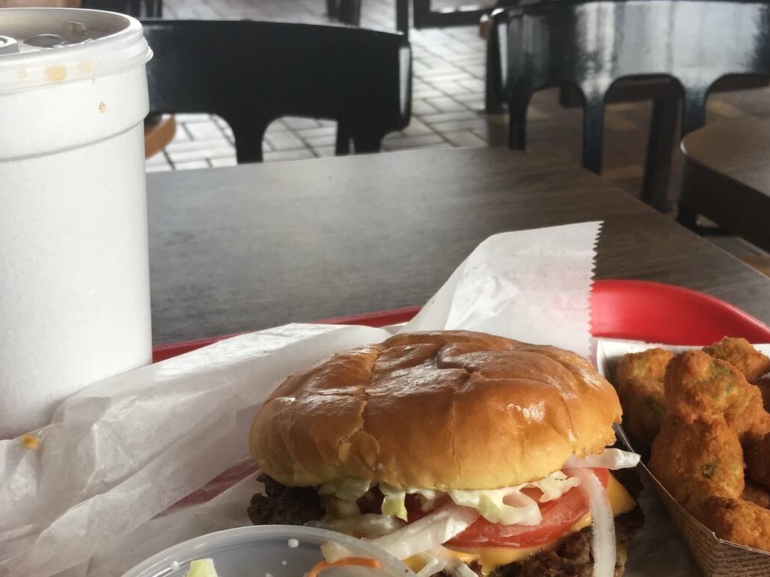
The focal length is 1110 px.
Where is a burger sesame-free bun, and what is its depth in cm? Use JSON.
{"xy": [435, 413], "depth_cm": 32.1}
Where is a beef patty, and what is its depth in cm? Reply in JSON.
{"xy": [503, 576], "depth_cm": 34.0}
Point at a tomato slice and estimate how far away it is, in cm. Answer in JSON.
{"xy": [535, 532], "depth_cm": 33.5}
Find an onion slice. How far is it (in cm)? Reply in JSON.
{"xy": [600, 541], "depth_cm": 33.5}
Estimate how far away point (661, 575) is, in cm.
36.1
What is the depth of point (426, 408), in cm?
32.2
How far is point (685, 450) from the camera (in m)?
0.353
